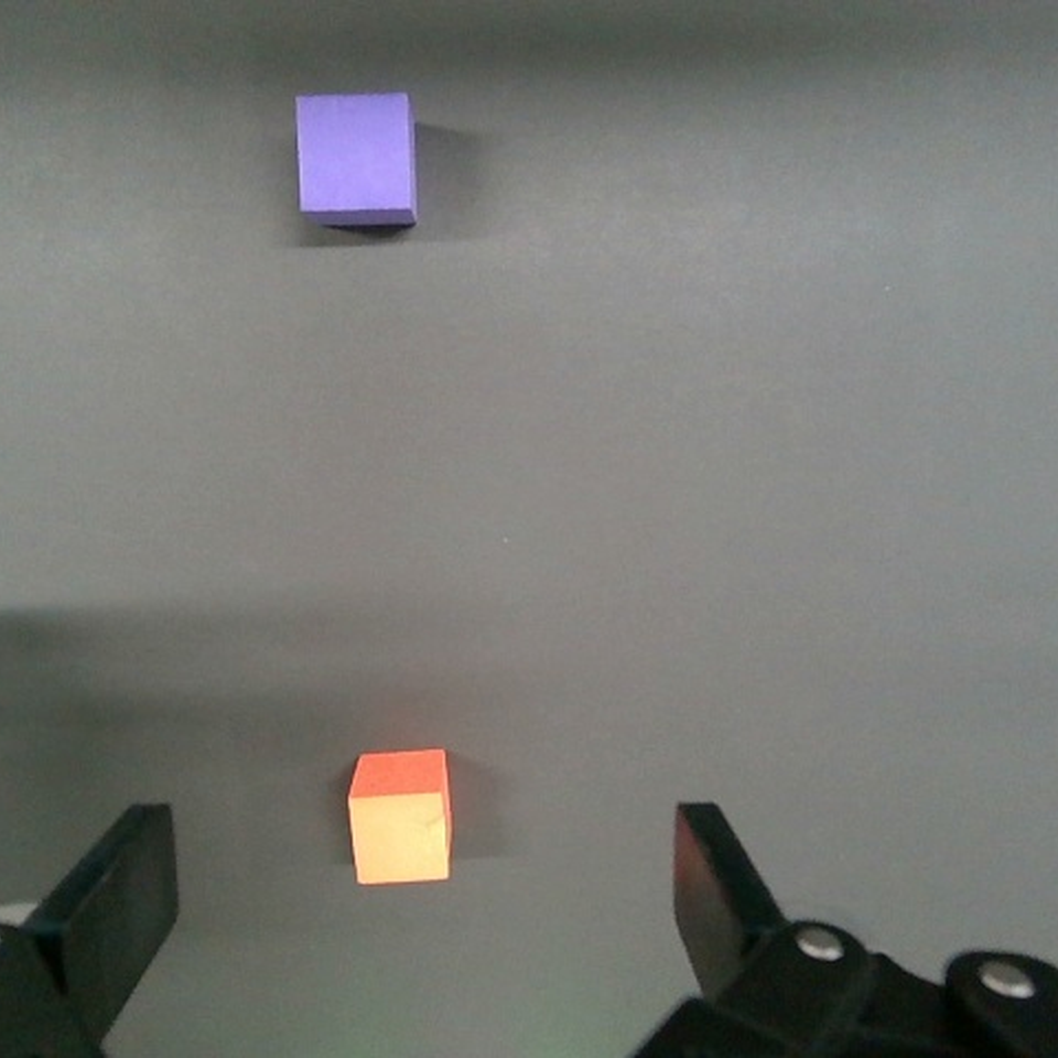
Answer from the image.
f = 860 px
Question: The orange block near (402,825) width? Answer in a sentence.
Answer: Measured across, the orange block near (402,825) comes to 6.4 centimetres.

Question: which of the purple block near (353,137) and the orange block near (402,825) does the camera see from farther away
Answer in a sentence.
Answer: For the purple block near (353,137) versus the orange block near (402,825), the deeper object is the orange block.

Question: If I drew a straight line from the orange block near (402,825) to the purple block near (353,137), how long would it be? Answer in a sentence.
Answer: The Euclidean distance from the orange block near (402,825) to the purple block near (353,137) measures 41.3 centimetres.

